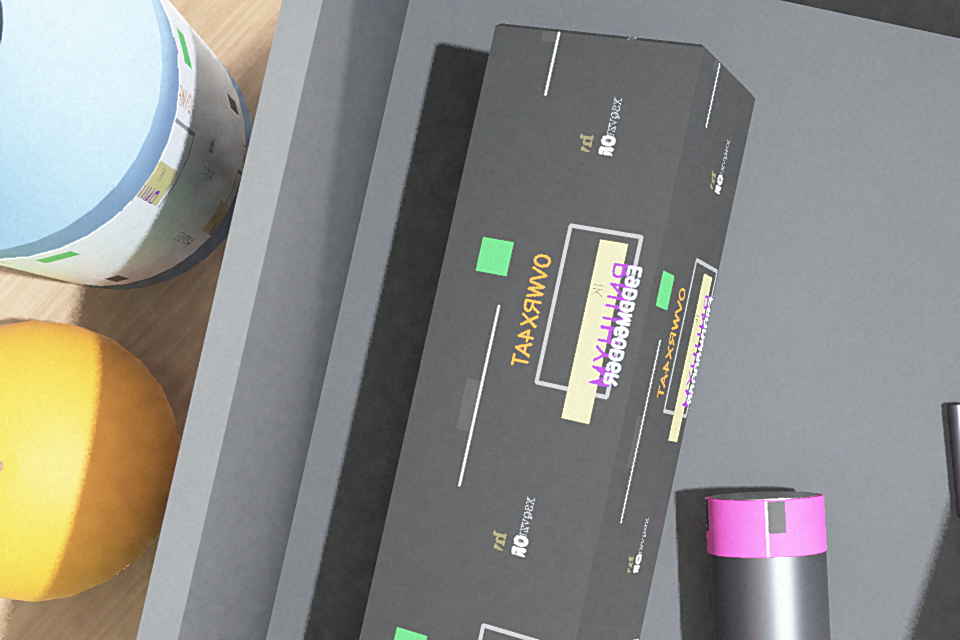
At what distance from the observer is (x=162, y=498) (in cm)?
32.8

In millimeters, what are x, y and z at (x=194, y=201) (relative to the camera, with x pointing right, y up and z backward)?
(-58, 24, -317)

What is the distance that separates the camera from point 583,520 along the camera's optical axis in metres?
0.304

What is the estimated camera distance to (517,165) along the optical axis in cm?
32.0

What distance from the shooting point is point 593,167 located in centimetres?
31.3

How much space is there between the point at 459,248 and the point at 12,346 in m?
0.094

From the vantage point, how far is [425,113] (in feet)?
1.187

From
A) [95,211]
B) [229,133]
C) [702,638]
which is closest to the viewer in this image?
[95,211]

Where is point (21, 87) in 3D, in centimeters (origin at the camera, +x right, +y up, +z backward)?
(-7.2, 3.6, -24.3)

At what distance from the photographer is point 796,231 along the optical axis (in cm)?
35.9

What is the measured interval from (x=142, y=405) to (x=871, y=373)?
165 mm

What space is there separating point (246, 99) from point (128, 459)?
9.6cm

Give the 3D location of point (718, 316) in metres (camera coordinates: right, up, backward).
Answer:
(0.055, 0.001, -0.359)

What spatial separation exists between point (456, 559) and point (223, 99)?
0.107m

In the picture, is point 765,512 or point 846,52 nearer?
point 765,512

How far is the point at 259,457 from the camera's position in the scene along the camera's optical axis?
28.5cm

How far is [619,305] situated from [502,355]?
27 millimetres

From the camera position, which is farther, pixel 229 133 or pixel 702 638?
pixel 702 638

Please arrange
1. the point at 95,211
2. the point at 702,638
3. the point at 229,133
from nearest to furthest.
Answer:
1. the point at 95,211
2. the point at 229,133
3. the point at 702,638

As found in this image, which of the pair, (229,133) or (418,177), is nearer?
(229,133)

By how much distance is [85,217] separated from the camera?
0.873 feet

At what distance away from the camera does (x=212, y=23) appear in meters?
0.367

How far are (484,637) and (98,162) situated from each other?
0.399 feet
